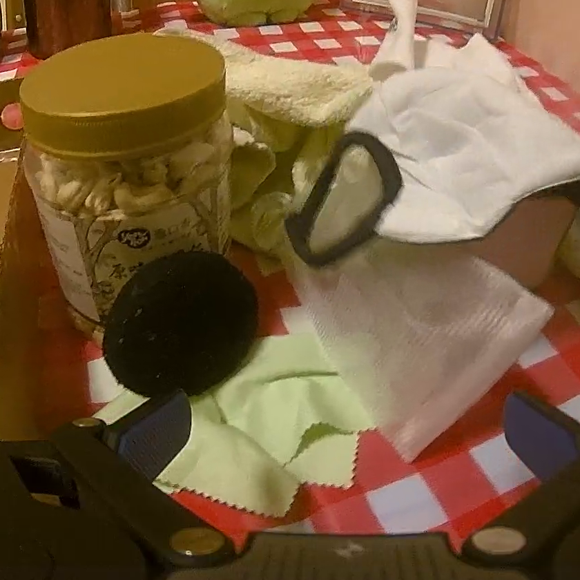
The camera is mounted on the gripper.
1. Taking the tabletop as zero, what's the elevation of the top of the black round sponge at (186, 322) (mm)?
Approx. 63 millimeters
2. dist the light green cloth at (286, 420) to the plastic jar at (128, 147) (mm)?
Approx. 135 millimeters
